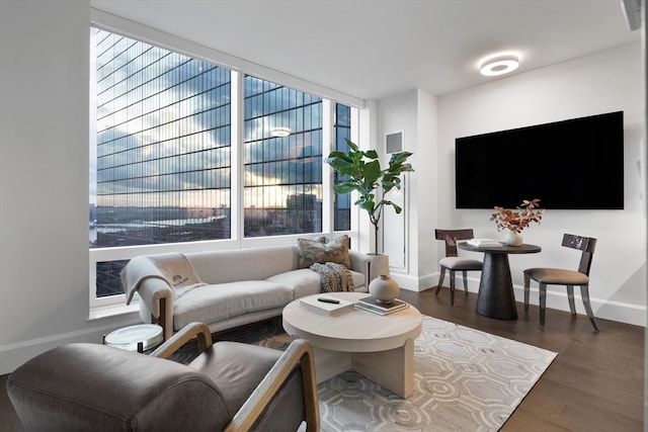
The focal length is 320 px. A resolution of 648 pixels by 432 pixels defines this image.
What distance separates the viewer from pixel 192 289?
2668 millimetres

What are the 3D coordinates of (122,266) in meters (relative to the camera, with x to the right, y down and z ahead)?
(-1.91, 0.48, 3.01)

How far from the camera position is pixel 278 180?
4305 mm

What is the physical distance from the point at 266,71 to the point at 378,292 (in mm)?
2965

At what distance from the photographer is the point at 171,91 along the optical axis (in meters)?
3.42

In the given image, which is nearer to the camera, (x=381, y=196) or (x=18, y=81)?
(x=18, y=81)

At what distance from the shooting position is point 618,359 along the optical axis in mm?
2434

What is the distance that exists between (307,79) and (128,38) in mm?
1998

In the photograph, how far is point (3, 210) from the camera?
225 cm

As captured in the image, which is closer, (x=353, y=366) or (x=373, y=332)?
(x=373, y=332)

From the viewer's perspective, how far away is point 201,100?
3.61 m

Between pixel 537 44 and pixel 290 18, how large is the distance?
97.0 inches

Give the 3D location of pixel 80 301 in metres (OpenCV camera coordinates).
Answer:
(-1.95, 0.69, 2.55)

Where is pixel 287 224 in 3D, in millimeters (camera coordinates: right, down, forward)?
(-505, 111, 4352)

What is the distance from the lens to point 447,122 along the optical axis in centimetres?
460

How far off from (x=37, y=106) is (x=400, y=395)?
3258 millimetres

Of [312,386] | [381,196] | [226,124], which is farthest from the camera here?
[381,196]

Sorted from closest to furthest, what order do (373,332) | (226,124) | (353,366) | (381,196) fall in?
(373,332) → (353,366) → (226,124) → (381,196)

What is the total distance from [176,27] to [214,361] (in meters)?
2.96

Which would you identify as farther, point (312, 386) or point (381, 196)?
point (381, 196)

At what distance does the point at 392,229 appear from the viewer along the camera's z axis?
4.73m

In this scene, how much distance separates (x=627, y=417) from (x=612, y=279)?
6.83 ft

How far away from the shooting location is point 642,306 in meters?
3.15
